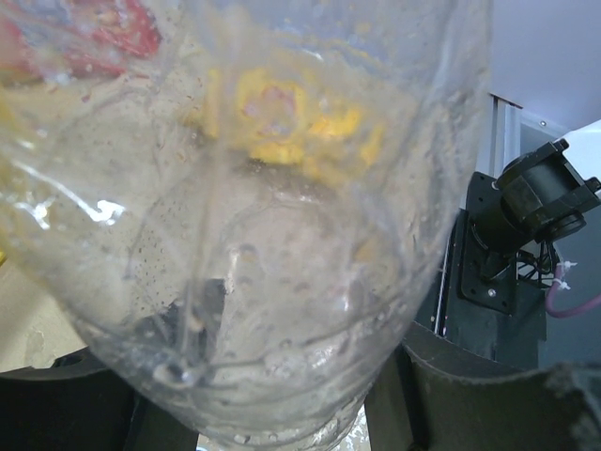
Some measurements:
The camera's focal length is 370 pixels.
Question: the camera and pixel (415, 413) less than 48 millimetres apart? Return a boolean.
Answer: false

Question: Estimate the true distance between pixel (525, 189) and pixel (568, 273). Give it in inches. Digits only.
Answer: 7.3

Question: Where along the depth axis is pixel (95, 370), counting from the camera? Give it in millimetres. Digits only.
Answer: 64

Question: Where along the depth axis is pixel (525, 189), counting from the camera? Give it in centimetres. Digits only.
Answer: 36.8

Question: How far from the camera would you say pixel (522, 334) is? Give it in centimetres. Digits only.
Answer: 41.4

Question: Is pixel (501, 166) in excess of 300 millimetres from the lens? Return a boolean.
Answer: true

